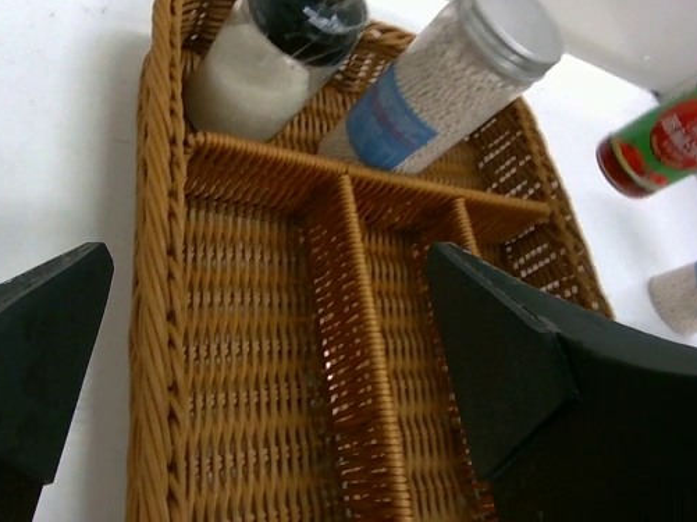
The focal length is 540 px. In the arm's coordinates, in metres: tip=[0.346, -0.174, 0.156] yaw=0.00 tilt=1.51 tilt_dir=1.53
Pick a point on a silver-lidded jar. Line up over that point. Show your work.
Silver-lidded jar: pixel (493, 42)
Going straight down, the gripper lands at: (172, 344)
Gap right in the picture: about 0.102 m
Gap up in the picture: about 0.126 m
Picture right, in the arm's axes = (cos(yaw), sin(yaw)) = (cos(0.00), sin(0.00)) = (1.000, 0.000)
Picture up, in the arm's axes = (-sin(yaw), cos(yaw)) = (0.000, 1.000)
Move = gap right * picture right + gap up * picture up = 0.102 * (1.000, 0.000) + 0.126 * (0.000, 1.000) = (0.102, 0.126) m
Goal = tip + move = (0.346, -0.174) + (0.102, 0.126) = (0.448, -0.048) m
Length of the move = sqrt(0.102^2 + 0.126^2) = 0.162 m
Already lined up (within 0.02 m)? 0.162 >= 0.02, so no
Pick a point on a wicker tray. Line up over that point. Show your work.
Wicker tray: pixel (291, 397)
Going straight down, the gripper lands at: (172, 344)
Gap right in the picture: about 0.078 m
Gap up in the picture: about 0.001 m
Picture right, in the arm's axes = (cos(yaw), sin(yaw)) = (cos(0.00), sin(0.00)) = (1.000, 0.000)
Picture up, in the arm's axes = (-sin(yaw), cos(yaw)) = (0.000, 1.000)
Move = gap right * picture right + gap up * picture up = 0.078 * (1.000, 0.000) + 0.001 * (0.000, 1.000) = (0.078, 0.001) m
Goal = tip + move = (0.346, -0.174) + (0.078, 0.001) = (0.424, -0.173) m
Length of the move = sqrt(0.078^2 + 0.001^2) = 0.078 m
Already lined up (within 0.02 m)? 0.078 >= 0.02, so no
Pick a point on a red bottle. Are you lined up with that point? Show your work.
Red bottle: pixel (690, 131)
Going straight down, the gripper lands at: (172, 344)
Gap right in the picture: about 0.277 m
Gap up in the picture: about 0.147 m
Picture right, in the arm's axes = (cos(yaw), sin(yaw)) = (cos(0.00), sin(0.00)) = (1.000, 0.000)
Picture up, in the arm's axes = (-sin(yaw), cos(yaw)) = (0.000, 1.000)
Move = gap right * picture right + gap up * picture up = 0.277 * (1.000, 0.000) + 0.147 * (0.000, 1.000) = (0.277, 0.147) m
Goal = tip + move = (0.346, -0.174) + (0.277, 0.147) = (0.623, -0.027) m
Length of the move = sqrt(0.277^2 + 0.147^2) = 0.314 m
Lined up (within 0.02 m)? 0.314 >= 0.02, so no
